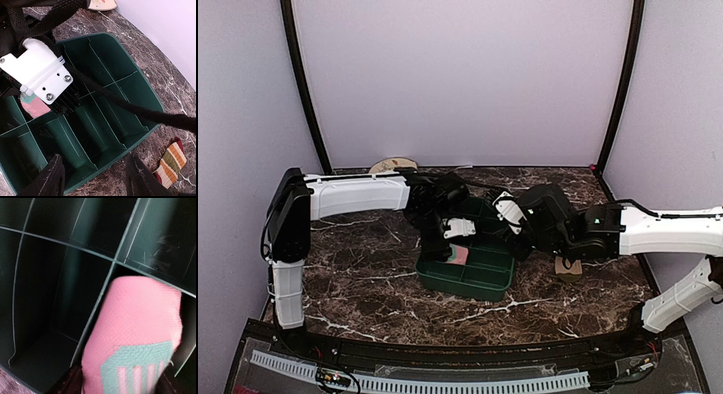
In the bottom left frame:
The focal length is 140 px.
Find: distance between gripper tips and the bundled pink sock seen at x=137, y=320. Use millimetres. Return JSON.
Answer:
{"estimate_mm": 50}
